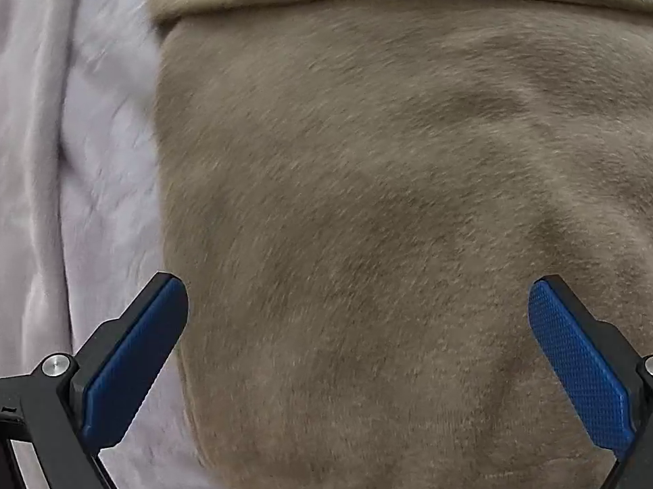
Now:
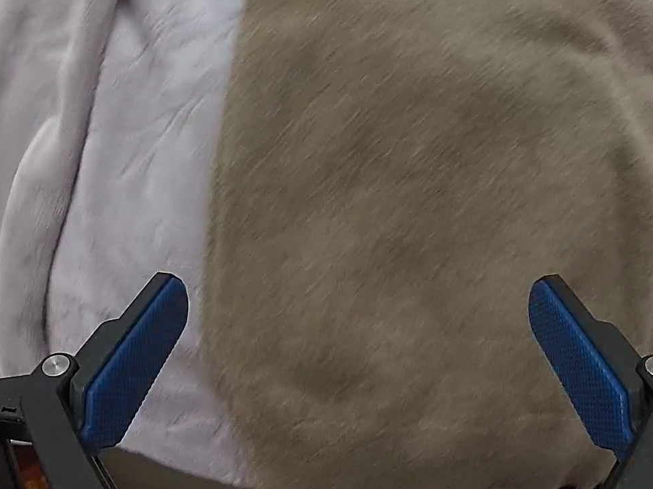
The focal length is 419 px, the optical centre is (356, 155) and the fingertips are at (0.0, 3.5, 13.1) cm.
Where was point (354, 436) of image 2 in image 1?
out of view
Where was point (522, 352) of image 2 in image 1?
[467, 431]
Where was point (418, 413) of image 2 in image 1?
[387, 486]
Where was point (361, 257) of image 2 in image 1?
[305, 372]
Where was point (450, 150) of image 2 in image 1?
[365, 265]
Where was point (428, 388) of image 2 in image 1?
[392, 465]
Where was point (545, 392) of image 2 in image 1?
[505, 455]
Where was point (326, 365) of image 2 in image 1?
[298, 459]
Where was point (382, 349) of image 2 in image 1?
[340, 444]
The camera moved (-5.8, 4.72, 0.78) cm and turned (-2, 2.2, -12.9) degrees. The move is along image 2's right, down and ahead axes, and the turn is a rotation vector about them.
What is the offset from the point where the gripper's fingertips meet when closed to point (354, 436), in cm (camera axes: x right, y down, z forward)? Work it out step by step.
Same point in image 1: out of view, so can't triangulate
Depth by eye ≈ 17.3 cm
Right of the camera ≈ -0.1 cm
Down from the camera ≈ 13.8 cm
From the fingertips = (right, down, depth) - fingertips = (-0.1, 13.8, 17.3) - (0.0, 3.5, 13.1) = (-0.1, 10.3, 4.2) cm
Between the fingers? no
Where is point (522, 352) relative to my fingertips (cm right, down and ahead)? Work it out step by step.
Same point in image 1: (467, 431)
Lens distortion: too large to triangulate
Depth by eye ≈ 17.3 cm
Right of the camera ≈ 7.9 cm
Down from the camera ≈ 9.4 cm
From the fingertips = (right, down, depth) - fingertips = (7.9, 9.4, 17.3) - (0.0, 3.5, 13.1) = (7.9, 5.9, 4.2) cm
Between the fingers? no
